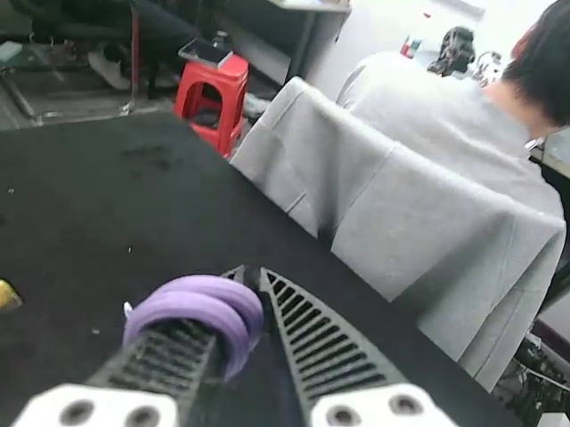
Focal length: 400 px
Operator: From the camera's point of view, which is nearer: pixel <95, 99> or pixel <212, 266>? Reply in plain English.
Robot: Should be pixel <212, 266>.
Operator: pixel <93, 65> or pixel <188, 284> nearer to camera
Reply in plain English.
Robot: Pixel <188, 284> is the nearer one.
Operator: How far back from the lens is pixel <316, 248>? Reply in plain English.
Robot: About 2.0 ft from the camera.
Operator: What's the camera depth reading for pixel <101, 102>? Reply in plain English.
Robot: It's about 6.8 ft away.
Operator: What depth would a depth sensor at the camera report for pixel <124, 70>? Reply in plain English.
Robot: Close to 7.3 ft.
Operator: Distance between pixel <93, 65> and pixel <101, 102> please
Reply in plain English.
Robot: Close to 1.0 ft.
